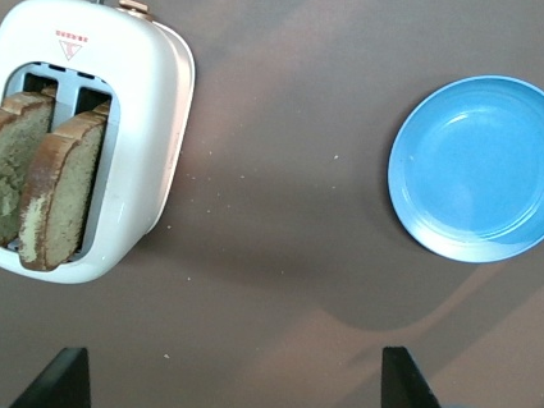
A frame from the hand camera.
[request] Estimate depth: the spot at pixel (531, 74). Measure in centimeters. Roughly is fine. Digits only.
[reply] 52
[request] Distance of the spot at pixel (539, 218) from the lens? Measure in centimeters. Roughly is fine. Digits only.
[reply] 54
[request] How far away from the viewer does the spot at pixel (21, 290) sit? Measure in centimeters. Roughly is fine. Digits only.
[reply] 58
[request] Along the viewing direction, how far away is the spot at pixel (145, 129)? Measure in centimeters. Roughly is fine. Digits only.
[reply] 38
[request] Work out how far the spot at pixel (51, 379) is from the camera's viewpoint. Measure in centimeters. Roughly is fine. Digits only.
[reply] 13
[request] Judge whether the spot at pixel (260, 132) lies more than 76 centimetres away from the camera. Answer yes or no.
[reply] No.
